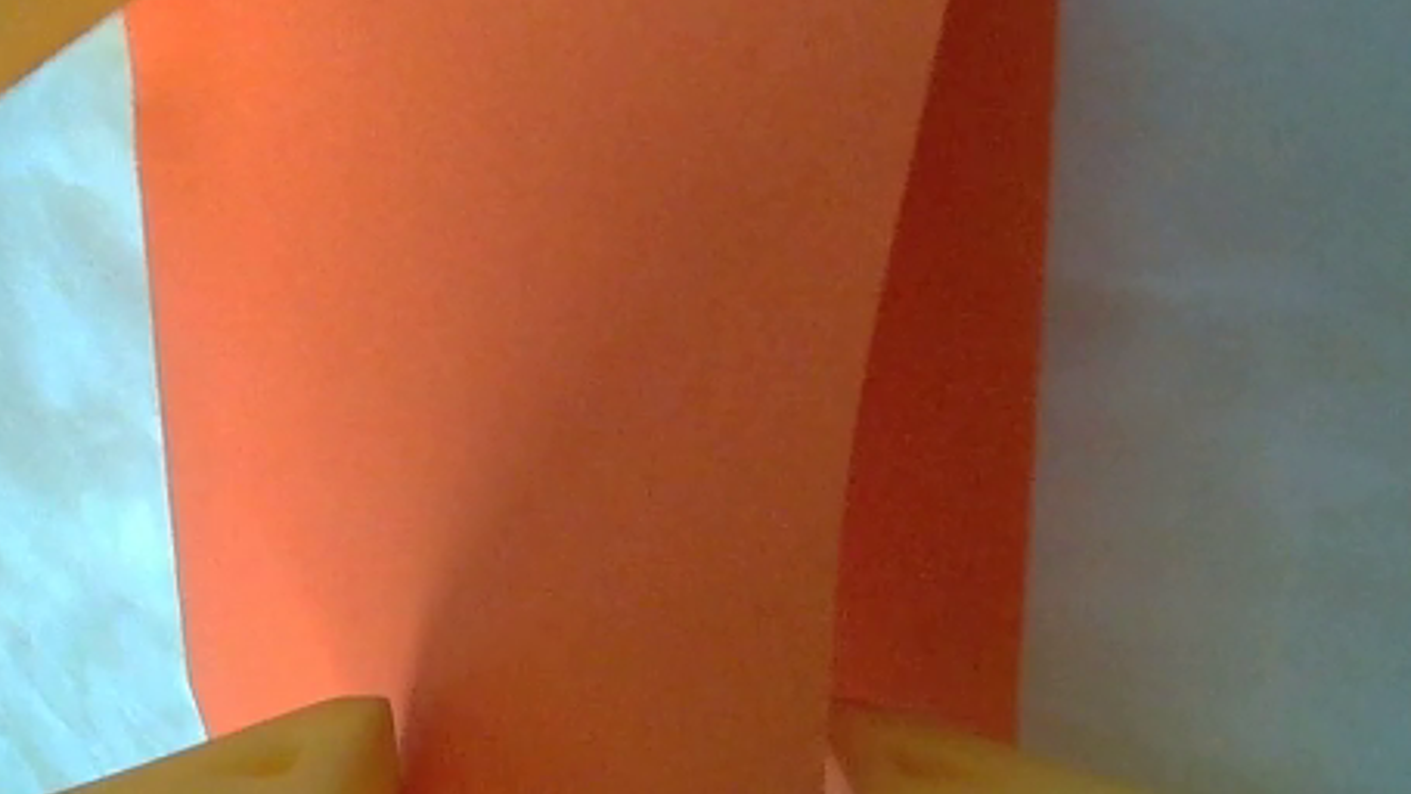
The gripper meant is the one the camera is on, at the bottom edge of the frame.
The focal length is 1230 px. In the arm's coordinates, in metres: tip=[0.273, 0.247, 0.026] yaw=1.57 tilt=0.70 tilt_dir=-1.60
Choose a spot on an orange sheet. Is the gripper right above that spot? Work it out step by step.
Orange sheet: at (531, 66)
Where the gripper would land: (598, 759)
Error right in the picture ~ -0.016 m
Error up in the picture ~ 0.049 m
Picture right, in the arm's axes = (cos(yaw), sin(yaw)) = (cos(1.57), sin(1.57)) = (0.001, 1.000)
Picture up, in the arm's axes = (-sin(yaw), cos(yaw)) = (-1.000, 0.001)
Move = error right * picture right + error up * picture up = -0.016 * (0.001, 1.000) + 0.049 * (-1.000, 0.001) = (-0.049, -0.016) m
Goal = tip + move = (0.273, 0.247) + (-0.049, -0.016) = (0.224, 0.231) m
Length of the move = sqrt((-0.049)**2 + (-0.016)**2) = 0.052 m
Lined up (within 0.02 m)? 0.052 >= 0.02, so no
